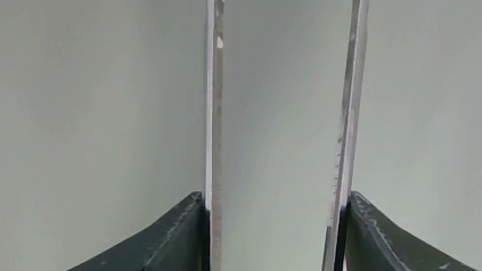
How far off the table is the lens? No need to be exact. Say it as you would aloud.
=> twenty-nine centimetres
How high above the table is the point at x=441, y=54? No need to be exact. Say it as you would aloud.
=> zero centimetres
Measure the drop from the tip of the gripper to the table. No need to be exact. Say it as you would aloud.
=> sixteen centimetres
